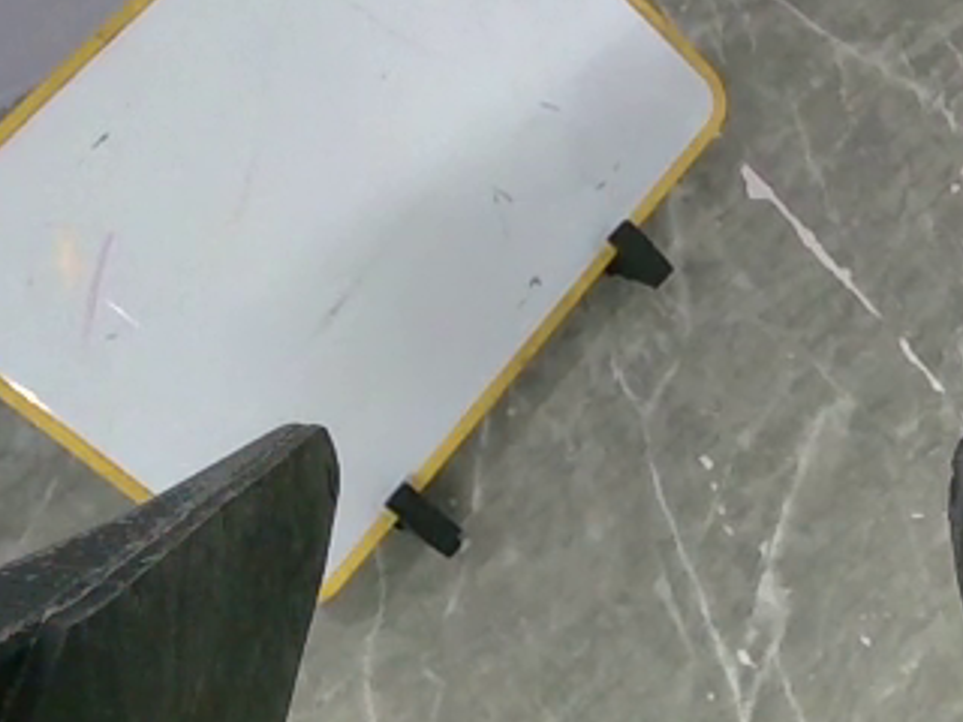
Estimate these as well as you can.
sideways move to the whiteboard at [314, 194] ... 0.140 m to the left
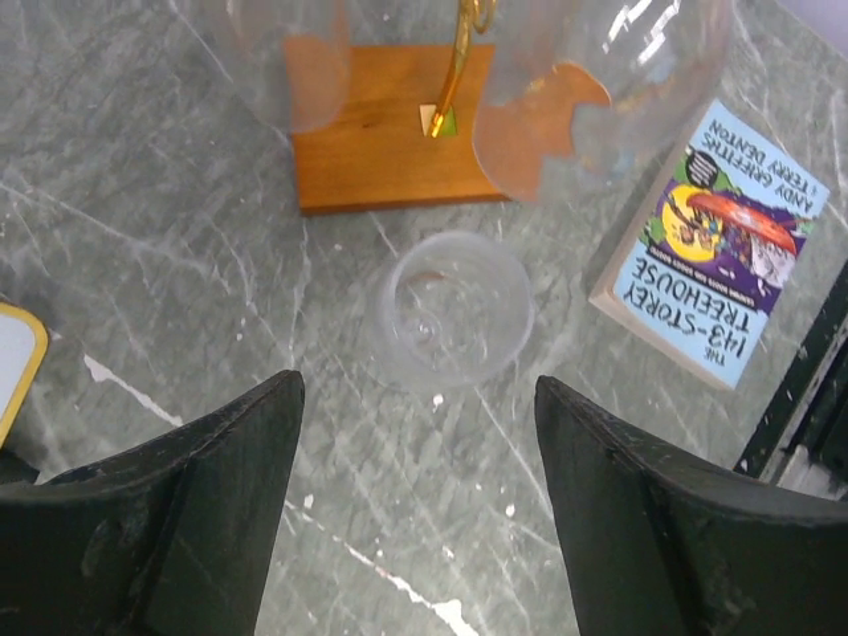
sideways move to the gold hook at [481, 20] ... 0.030 m to the right
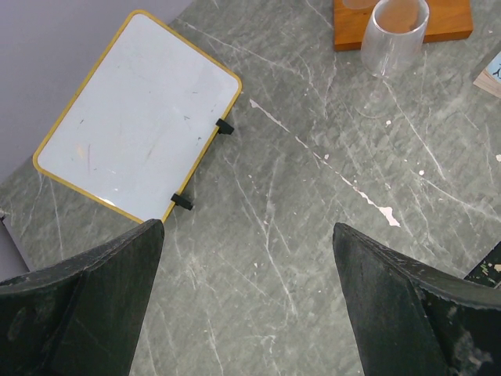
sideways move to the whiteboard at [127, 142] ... 0.197 m to the left
